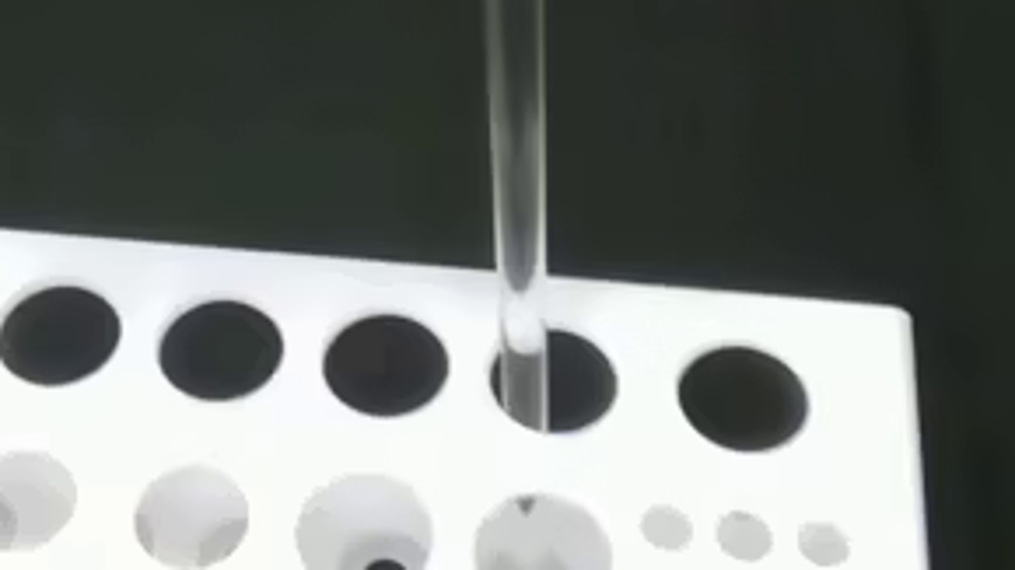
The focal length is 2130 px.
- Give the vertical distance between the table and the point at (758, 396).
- 8 cm
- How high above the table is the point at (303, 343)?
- 9 cm
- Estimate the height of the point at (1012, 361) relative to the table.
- 0 cm
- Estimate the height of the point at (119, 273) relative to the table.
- 9 cm
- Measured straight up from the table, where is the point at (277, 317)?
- 9 cm
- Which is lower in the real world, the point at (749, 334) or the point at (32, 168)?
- The point at (32, 168)
